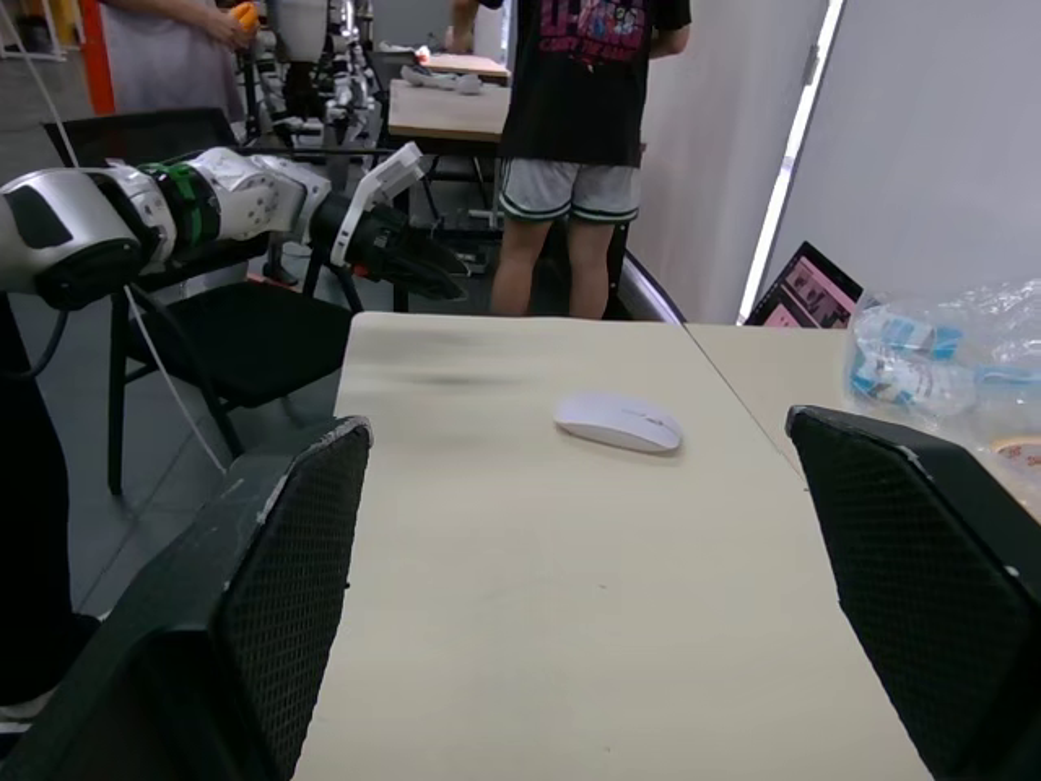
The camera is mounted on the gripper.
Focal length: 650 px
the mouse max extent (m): 0.109
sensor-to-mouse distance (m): 0.549
